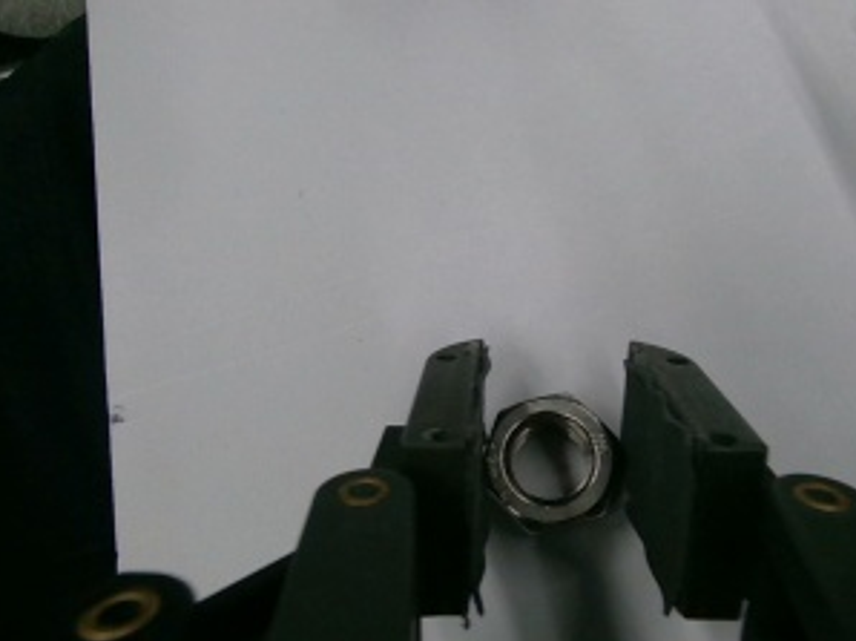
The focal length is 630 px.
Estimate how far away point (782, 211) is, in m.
0.124
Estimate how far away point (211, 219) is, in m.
0.133
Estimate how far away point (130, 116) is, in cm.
14.5
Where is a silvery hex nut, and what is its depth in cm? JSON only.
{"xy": [555, 412], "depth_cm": 9.1}
